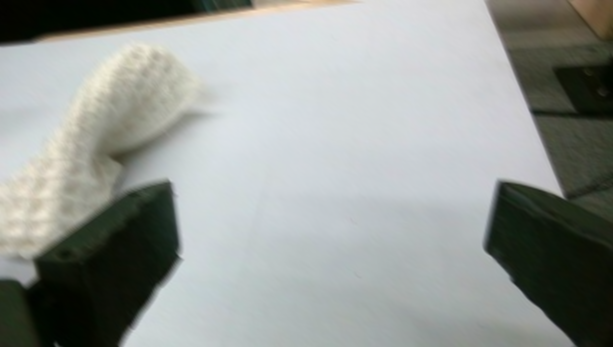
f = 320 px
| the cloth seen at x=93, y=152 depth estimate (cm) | 21 |
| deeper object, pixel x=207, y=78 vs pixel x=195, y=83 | pixel x=207, y=78 |
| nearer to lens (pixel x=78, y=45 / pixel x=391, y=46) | pixel x=391, y=46 |
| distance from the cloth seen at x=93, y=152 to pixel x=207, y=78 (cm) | 14 |
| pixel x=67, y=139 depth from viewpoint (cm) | 19 |
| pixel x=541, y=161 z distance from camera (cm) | 16 |
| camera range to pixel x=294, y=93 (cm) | 26 |
